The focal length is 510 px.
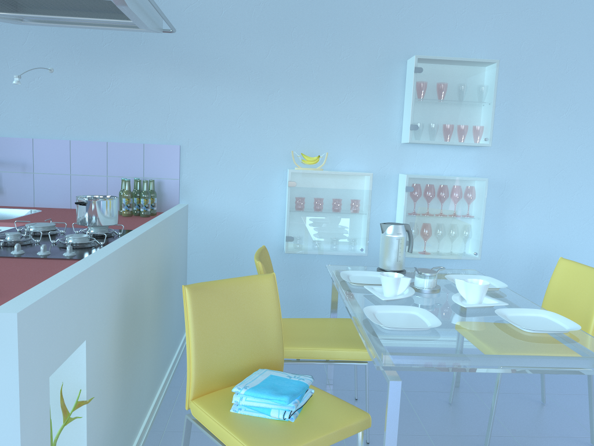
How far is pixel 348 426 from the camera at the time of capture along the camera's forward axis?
4.62 ft

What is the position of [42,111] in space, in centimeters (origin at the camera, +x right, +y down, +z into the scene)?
(-136, -60, 276)

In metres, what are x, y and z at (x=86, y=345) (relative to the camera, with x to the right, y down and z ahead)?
(-0.53, 0.31, 1.29)

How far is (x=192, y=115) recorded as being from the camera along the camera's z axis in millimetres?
2805

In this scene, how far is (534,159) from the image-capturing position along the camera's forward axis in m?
2.94

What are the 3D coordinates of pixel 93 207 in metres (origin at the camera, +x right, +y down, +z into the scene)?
(-0.76, -0.06, 1.93)

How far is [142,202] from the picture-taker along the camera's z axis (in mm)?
2593

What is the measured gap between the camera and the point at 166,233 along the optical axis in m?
2.27

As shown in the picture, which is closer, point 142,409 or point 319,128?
point 142,409

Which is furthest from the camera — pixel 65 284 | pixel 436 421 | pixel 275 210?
pixel 275 210

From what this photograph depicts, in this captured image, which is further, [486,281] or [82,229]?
[82,229]

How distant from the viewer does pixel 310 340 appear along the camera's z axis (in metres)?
2.03

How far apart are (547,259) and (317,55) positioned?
1779mm

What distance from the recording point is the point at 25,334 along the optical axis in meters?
0.95

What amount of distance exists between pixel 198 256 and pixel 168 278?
56 cm

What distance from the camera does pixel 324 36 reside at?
2788 mm

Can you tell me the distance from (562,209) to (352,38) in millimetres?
1558

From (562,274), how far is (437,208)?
731 millimetres

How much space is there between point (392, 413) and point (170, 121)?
2.05m

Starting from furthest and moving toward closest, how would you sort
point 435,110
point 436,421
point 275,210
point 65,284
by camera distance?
point 275,210 → point 435,110 → point 436,421 → point 65,284

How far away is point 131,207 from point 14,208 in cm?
66

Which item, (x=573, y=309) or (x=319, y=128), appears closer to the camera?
(x=573, y=309)

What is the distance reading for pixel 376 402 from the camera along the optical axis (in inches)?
92.3
